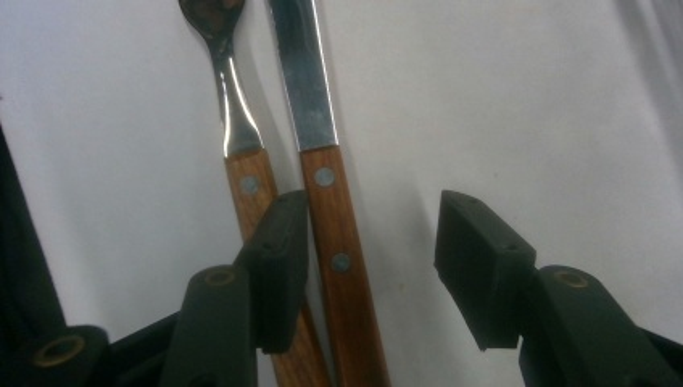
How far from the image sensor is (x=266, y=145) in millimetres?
121

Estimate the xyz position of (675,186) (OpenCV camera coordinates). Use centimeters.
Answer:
(11.8, -0.3, 12.2)

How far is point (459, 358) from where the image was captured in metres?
0.119

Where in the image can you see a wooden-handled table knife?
(335, 242)

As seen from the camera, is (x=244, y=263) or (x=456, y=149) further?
(x=456, y=149)

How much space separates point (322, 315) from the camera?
0.107 metres

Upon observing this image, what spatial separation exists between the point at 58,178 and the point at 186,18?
7.0 cm

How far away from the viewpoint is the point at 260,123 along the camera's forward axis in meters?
0.121

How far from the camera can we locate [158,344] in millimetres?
62

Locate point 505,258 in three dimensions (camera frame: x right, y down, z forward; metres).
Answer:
(0.032, 0.013, 0.068)

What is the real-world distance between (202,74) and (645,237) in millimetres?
164

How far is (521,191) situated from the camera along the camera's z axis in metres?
0.122

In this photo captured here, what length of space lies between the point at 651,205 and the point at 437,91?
0.279ft

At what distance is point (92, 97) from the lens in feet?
0.394

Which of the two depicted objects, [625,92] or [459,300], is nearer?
[459,300]

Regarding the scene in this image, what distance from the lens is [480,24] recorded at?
0.406ft

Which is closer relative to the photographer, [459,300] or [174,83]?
[459,300]

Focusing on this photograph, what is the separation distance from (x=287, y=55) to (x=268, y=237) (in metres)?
0.072
